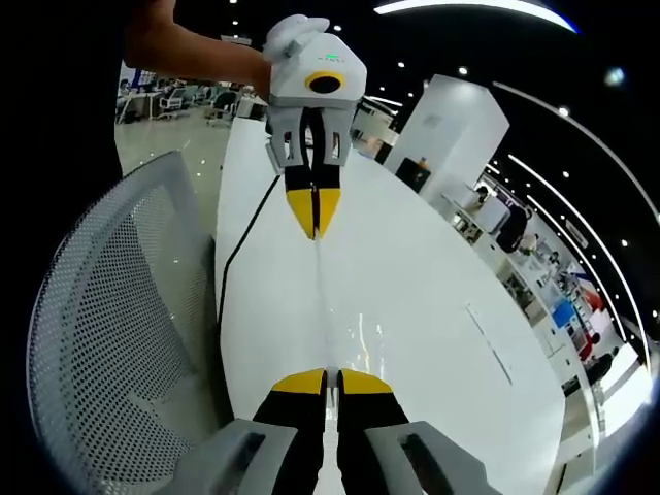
the spot at pixel (x=449, y=276) observed depth (inches): 23.3
sensor-to-spot at pixel (x=262, y=176) distance (inches): 21.6
lens-to-spot at pixel (x=213, y=128) distance (inches): 135.3
nearest pick (the spot at pixel (x=195, y=125), the spot at pixel (x=258, y=234)): spot at pixel (x=258, y=234)
3D dist the spot at pixel (x=466, y=297) to the spot at pixel (x=450, y=331) (inches): 8.5
the spot at pixel (x=466, y=297) depth estimate (inches): 21.7
distance camera to the spot at pixel (x=450, y=331) (inches): 15.7
